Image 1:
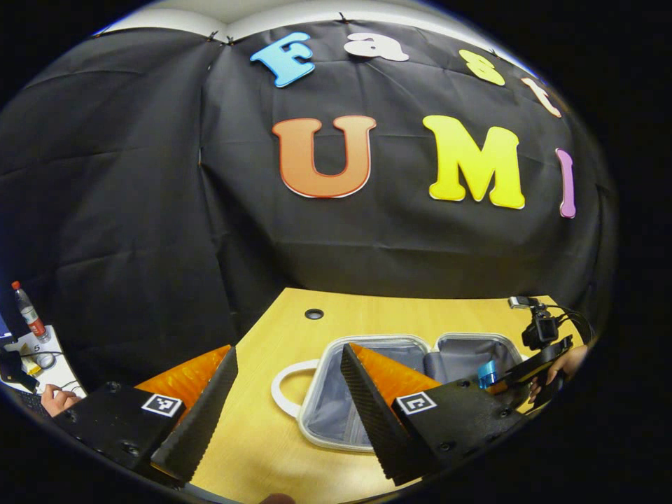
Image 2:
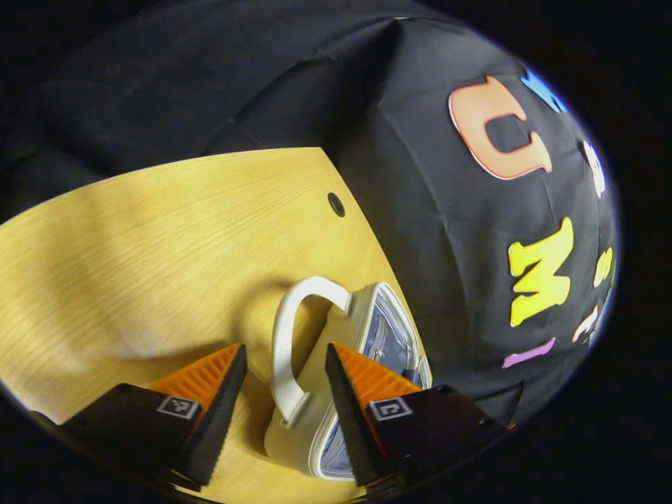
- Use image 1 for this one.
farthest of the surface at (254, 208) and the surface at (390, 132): surface at (254, 208)
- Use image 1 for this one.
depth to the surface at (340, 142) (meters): 0.59
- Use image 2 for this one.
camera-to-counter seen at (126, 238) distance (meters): 0.09
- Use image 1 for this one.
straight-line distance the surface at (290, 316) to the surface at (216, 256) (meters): 0.38
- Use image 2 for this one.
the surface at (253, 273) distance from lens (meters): 0.18
